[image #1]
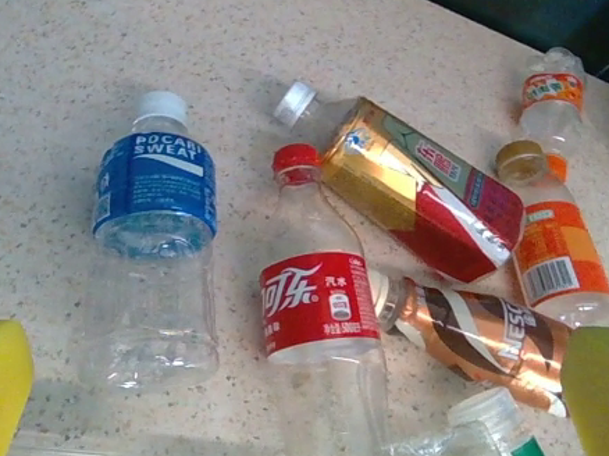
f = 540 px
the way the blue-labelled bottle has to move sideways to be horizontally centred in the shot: right.
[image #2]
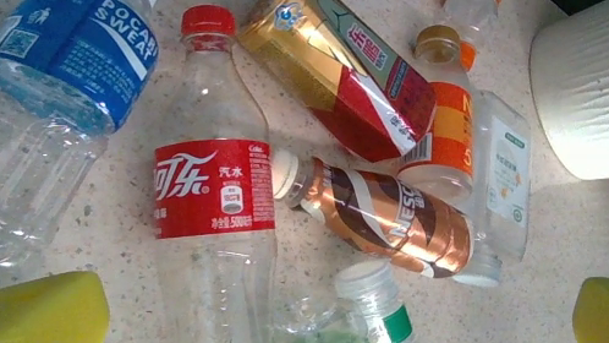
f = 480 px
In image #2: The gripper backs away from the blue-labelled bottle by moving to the right.
